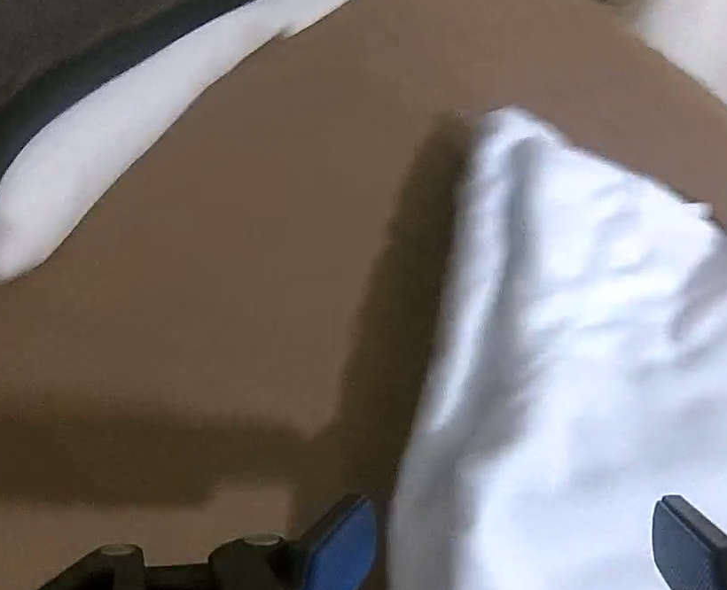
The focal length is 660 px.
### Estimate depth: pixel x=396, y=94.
37.0 centimetres

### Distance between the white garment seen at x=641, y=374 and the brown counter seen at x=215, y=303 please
19.0 centimetres

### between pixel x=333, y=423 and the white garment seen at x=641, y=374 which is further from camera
The white garment seen at x=641, y=374

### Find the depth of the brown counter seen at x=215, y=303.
25.3 centimetres

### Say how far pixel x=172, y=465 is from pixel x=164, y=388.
2.9 centimetres

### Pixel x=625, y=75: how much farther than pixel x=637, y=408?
24.6 centimetres

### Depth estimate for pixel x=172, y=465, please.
21.1 centimetres

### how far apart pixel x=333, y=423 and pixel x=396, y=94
20.8 centimetres

